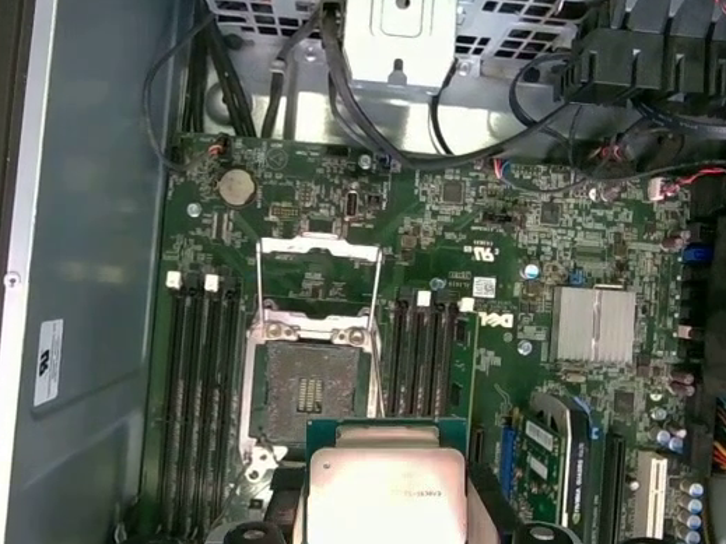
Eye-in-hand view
**Question:** Between the socket near <312, 379> and the circuit board near <497, 245>, how far is it, in inches?
**Answer:** 5.1

**Question:** What's the camera's distance to the socket near <312, 379>, in inches?
**Answer:** 12.3

**Question:** 20 inches: is the surface at <330, 30> farther than that from the camera? True or false?
**Answer:** false

**Question:** What is the depth value of the surface at <58, 200>, in inches?
**Answer:** 7.4

**Question:** Distance of the circuit board near <497, 245> from camera < 9 inches? True or false?
**Answer:** false

